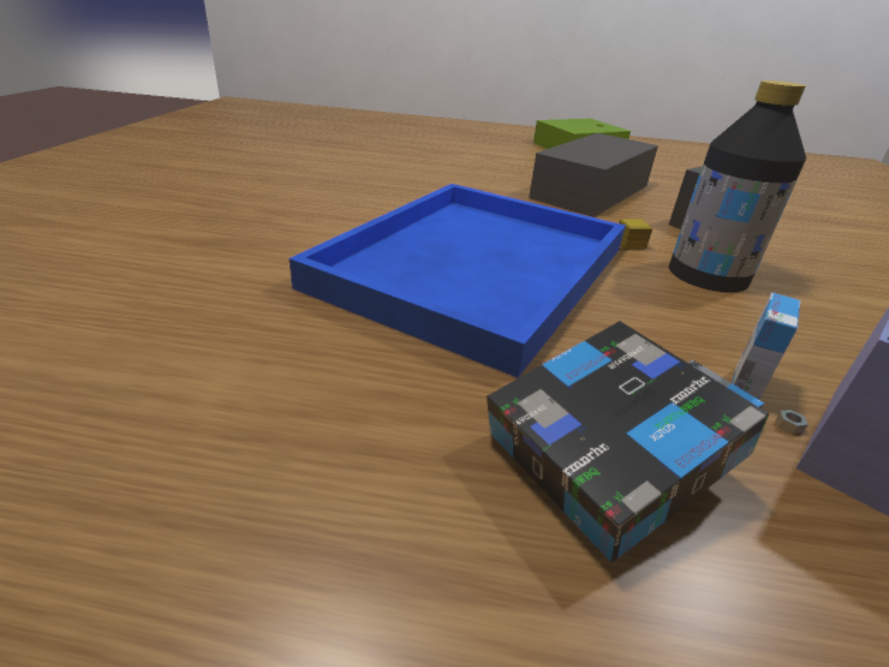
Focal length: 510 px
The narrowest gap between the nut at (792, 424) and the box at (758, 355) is 1.2 centimeters.
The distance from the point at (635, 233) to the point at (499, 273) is 16.6 centimeters.
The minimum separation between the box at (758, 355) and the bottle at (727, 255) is 11.9 centimeters.
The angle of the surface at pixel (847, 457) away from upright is 0°.
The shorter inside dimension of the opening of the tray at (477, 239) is 17.7 centimeters.
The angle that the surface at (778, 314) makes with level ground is 2°.
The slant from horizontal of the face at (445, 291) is 0°.
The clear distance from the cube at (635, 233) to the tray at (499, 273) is 0.7 centimeters.
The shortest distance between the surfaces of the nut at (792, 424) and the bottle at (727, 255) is 16.5 centimeters.
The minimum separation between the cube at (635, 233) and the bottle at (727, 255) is 2.9 centimeters.
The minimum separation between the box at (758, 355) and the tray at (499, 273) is 11.7 centimeters.
